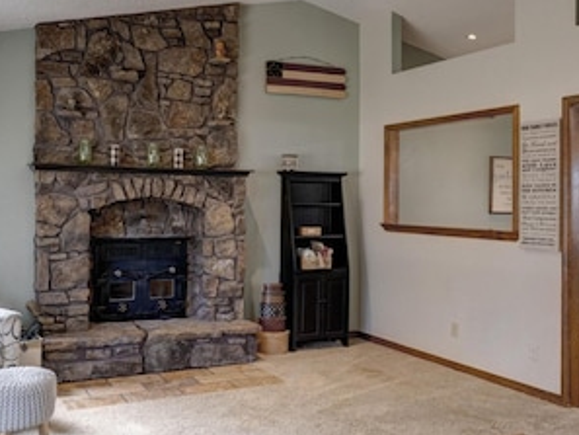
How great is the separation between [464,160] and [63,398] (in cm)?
472

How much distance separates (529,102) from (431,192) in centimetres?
205

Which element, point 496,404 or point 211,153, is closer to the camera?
point 496,404

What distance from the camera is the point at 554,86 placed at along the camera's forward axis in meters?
4.44

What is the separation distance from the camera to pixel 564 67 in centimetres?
437

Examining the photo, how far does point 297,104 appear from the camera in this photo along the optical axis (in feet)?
19.3

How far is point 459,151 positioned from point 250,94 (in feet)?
7.90

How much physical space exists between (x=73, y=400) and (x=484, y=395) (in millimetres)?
2904

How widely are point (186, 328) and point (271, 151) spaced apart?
1879 mm

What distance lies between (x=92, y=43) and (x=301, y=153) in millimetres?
2209

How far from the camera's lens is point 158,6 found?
4.96m

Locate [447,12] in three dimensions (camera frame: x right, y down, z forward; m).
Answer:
(1.38, -1.84, 5.57)

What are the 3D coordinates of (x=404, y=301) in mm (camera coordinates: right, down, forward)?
(1017, 756, 5718)

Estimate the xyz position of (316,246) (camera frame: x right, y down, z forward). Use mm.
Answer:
(236, 273, 5855)

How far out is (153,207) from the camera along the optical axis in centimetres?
532

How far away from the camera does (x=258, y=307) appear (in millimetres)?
5696

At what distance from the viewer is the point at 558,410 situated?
4.30 m

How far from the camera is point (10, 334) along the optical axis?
3726mm

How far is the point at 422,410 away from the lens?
4160 millimetres

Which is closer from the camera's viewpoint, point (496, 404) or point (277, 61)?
point (496, 404)
